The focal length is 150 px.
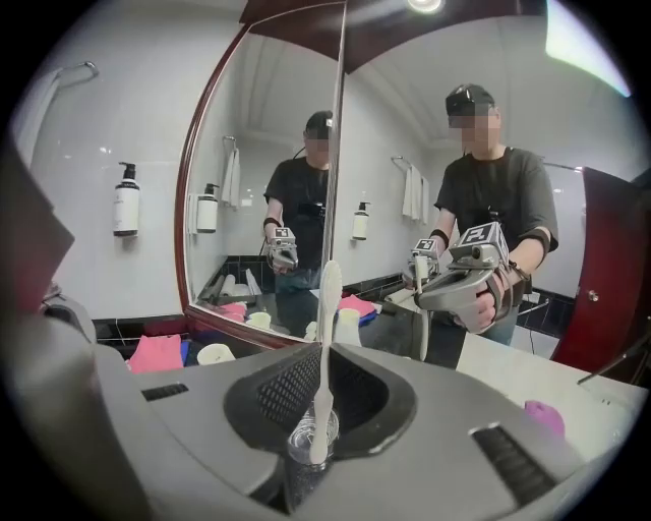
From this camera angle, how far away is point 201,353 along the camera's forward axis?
0.22 m

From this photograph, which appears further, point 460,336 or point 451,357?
point 460,336

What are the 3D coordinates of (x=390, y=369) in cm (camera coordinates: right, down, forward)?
(3.2, 5.5, 6.6)

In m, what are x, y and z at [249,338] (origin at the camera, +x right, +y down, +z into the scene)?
(-0.168, 0.162, 0.291)

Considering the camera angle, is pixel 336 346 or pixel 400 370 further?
pixel 336 346

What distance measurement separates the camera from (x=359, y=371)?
0.249 feet

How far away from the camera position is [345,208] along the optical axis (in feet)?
2.05

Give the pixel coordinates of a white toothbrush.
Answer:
(329, 294)

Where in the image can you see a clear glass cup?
(295, 456)

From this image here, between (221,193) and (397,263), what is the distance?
124.2cm

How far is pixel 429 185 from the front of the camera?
116.3 cm

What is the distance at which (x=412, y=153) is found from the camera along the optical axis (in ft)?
3.06

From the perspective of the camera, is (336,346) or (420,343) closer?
(336,346)

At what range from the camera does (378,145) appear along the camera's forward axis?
697 millimetres

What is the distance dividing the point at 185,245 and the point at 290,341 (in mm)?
344

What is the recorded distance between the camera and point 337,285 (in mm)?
112

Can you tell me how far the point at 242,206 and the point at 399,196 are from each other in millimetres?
1301

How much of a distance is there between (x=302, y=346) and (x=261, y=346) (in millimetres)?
253

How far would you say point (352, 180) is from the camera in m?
0.62
